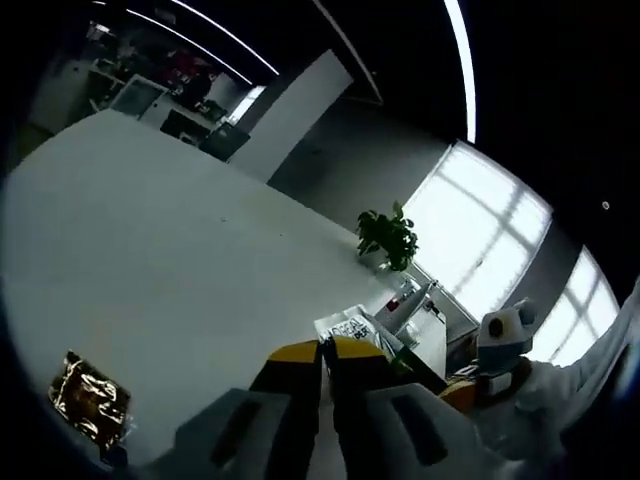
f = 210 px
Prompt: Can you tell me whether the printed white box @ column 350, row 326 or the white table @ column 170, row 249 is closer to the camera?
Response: Closer: the printed white box

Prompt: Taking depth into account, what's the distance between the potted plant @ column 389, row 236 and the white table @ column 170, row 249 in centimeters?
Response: That's roughly 94.7 centimetres.

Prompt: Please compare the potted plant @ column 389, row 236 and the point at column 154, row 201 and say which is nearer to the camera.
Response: The point at column 154, row 201 is closer to the camera.

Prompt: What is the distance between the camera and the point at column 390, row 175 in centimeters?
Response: Its depth is about 263.6 centimetres.

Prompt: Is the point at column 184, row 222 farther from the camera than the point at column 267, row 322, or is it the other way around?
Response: The point at column 184, row 222 is further.

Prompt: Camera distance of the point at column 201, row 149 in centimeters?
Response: 169.1 centimetres, roughly.

